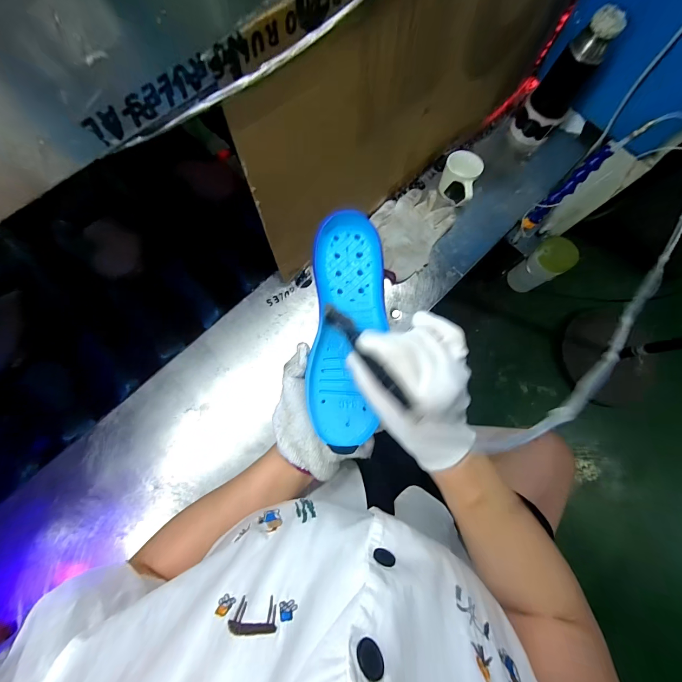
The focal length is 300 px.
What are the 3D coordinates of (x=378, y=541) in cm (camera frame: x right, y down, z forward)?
(3.1, 16.7, 25.0)

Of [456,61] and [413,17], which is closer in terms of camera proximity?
[413,17]

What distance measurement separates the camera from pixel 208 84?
21.2cm

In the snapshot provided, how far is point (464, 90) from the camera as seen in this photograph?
1.573 ft

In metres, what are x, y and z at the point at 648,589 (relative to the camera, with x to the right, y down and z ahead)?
(1.365, 1.103, 1.336)

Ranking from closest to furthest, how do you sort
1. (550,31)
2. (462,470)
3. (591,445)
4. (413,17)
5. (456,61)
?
(462,470) → (413,17) → (456,61) → (550,31) → (591,445)

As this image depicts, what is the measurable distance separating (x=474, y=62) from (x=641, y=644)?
2212 mm

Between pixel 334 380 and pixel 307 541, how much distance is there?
5.74 inches

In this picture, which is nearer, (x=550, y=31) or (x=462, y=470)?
(x=462, y=470)

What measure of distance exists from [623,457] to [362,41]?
5.838 ft

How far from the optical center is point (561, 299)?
1.244 meters

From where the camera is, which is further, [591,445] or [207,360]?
[591,445]

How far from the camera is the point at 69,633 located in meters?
0.154

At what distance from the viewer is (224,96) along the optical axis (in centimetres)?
22.5

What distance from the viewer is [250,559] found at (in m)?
0.213

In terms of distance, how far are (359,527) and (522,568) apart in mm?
141

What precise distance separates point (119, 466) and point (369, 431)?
0.431 metres

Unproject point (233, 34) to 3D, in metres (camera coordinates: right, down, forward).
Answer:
(-0.072, -0.204, 0.201)

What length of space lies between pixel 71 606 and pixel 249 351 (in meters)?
0.376

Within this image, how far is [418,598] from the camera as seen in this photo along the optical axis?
8.33 inches

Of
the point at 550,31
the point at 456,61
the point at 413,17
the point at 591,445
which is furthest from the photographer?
the point at 591,445

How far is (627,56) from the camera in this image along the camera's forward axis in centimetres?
50.5

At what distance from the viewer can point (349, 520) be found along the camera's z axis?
10.46 inches
